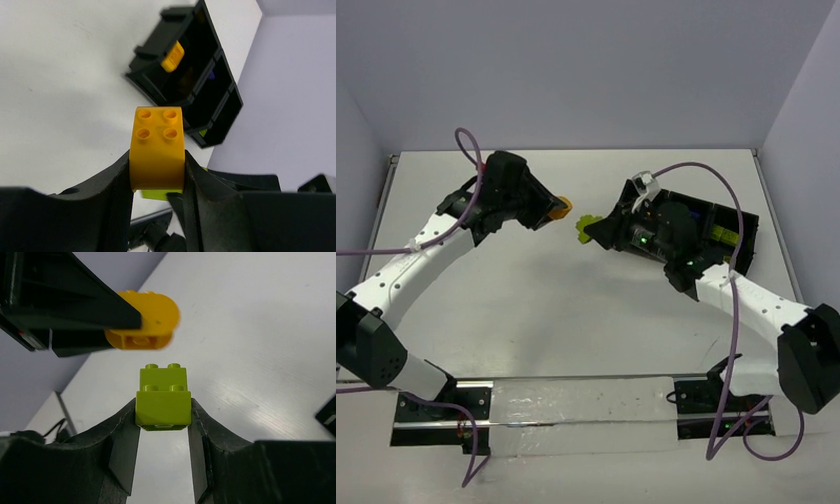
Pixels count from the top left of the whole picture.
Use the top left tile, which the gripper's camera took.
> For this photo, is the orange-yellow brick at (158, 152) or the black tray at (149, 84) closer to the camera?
The orange-yellow brick.
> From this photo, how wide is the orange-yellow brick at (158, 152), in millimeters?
32 mm.
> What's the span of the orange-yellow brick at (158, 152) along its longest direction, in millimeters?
54 mm.
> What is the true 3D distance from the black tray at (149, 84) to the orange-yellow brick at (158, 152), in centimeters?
27.0 cm.
